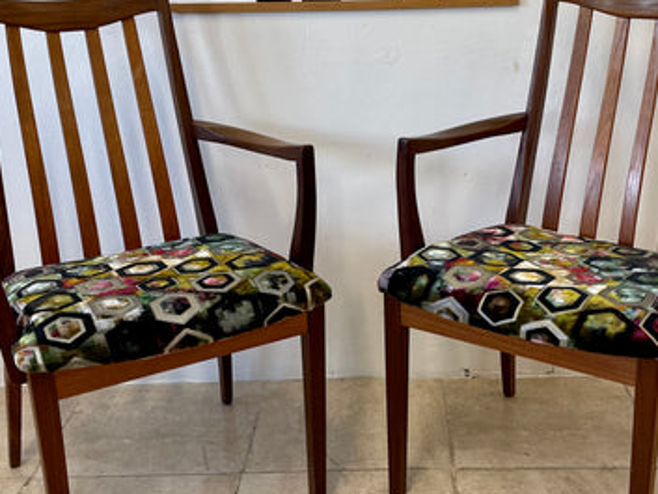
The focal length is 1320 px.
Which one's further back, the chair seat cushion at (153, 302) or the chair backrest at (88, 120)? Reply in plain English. The chair backrest is further away.
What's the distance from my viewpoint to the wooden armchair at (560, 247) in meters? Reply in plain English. Maybe 2.16 metres.
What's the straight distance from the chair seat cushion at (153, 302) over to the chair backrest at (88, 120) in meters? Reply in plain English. I'd say 0.65 metres.
